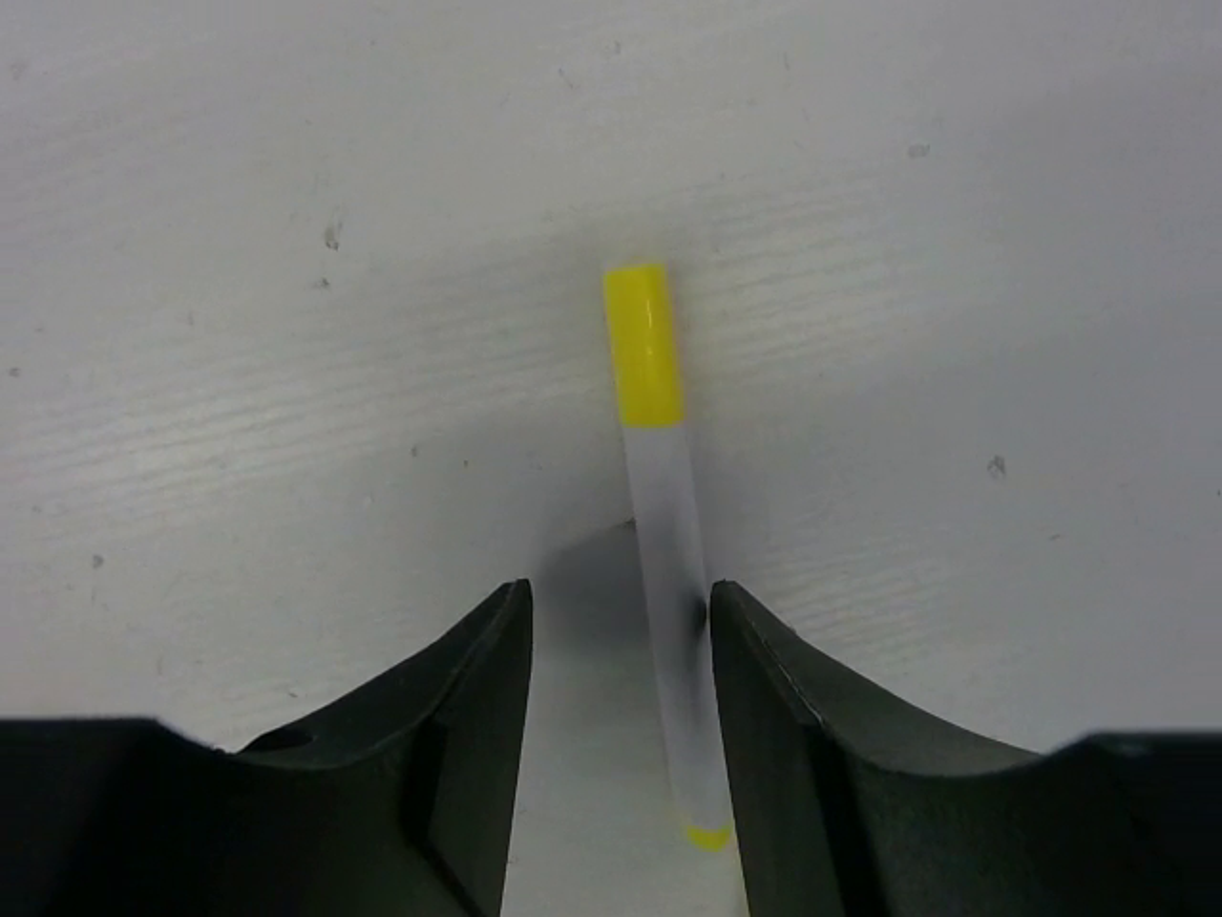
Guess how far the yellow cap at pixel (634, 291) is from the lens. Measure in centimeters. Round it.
14 centimeters or so.

